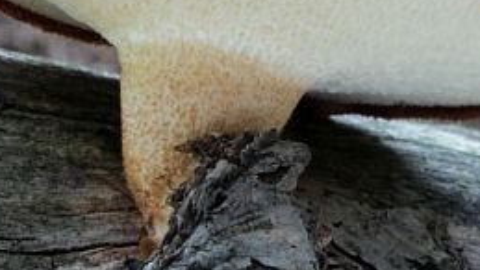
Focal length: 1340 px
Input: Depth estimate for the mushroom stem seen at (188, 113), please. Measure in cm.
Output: In this image, the depth of the mushroom stem seen at (188, 113) is roughly 16.9 centimeters.
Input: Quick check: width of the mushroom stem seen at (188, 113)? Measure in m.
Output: Edge to edge, the mushroom stem seen at (188, 113) spans 0.015 meters.
